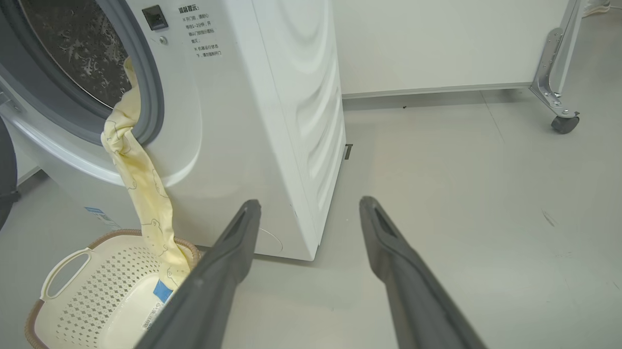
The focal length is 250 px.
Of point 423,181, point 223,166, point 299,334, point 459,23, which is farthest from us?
point 459,23

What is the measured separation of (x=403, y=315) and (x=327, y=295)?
453 millimetres

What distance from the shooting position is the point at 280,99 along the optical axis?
1.075ft

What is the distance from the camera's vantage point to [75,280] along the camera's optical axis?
474 millimetres

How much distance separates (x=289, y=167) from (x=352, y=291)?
276 millimetres

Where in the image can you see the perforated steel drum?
(71, 46)

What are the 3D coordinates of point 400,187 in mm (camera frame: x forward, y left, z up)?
(650, -234, -33)

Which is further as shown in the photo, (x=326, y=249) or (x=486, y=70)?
(x=486, y=70)

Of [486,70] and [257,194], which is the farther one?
[486,70]

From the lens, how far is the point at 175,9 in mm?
227

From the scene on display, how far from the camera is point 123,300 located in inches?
21.37

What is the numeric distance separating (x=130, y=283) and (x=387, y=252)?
685mm

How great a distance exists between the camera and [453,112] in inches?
33.52

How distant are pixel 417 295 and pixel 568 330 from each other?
1.736 feet

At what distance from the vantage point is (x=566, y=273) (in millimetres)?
431

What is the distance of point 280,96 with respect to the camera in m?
0.327

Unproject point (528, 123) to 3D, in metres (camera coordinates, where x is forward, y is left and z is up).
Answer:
(0.744, -0.669, 0.158)

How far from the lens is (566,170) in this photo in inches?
23.37
